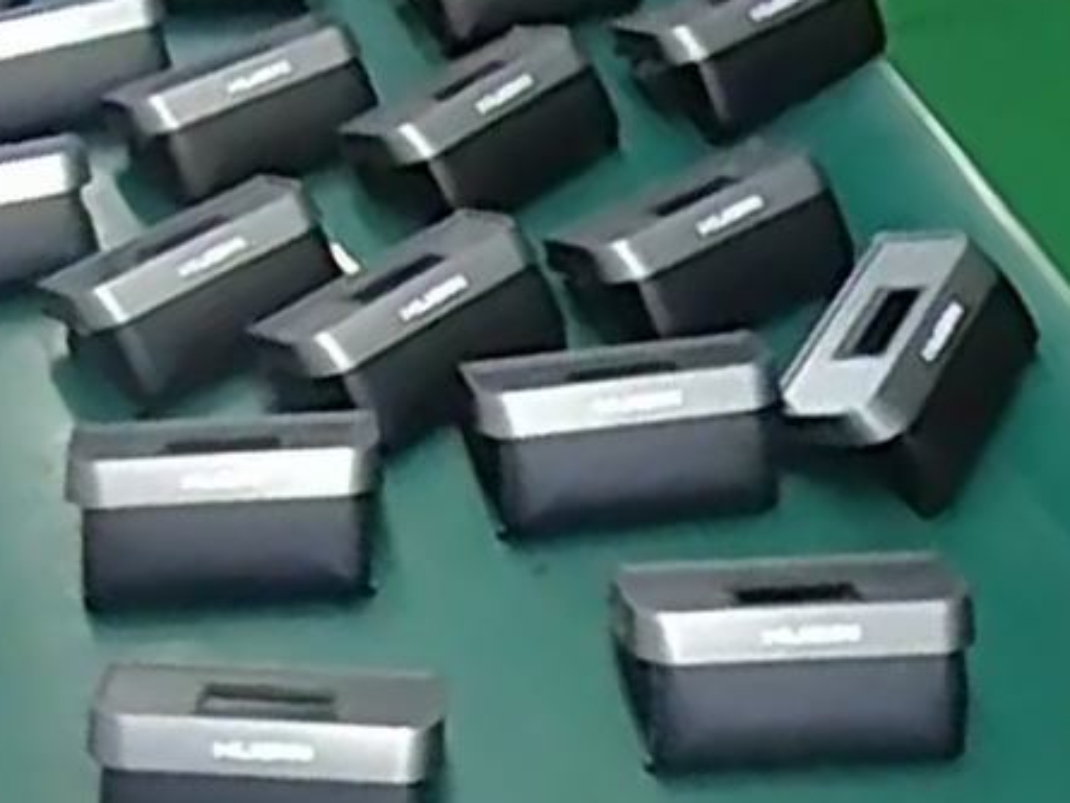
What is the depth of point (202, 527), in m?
0.432
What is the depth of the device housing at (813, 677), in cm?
41.3
